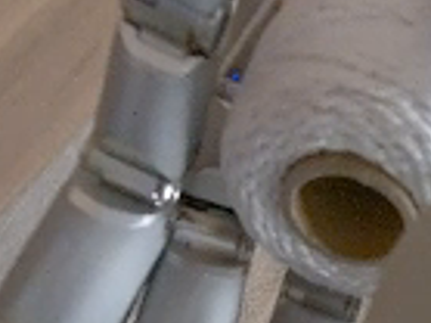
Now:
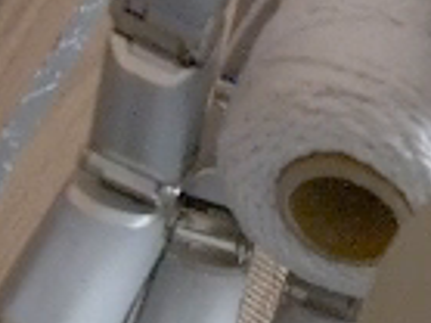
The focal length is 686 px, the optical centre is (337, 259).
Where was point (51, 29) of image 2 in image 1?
out of view
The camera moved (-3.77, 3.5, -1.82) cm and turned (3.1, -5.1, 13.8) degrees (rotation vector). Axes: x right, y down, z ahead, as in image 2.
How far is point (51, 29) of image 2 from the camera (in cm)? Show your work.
In image 1: out of view, so can't triangulate
Depth by eye ≈ 24.8 cm
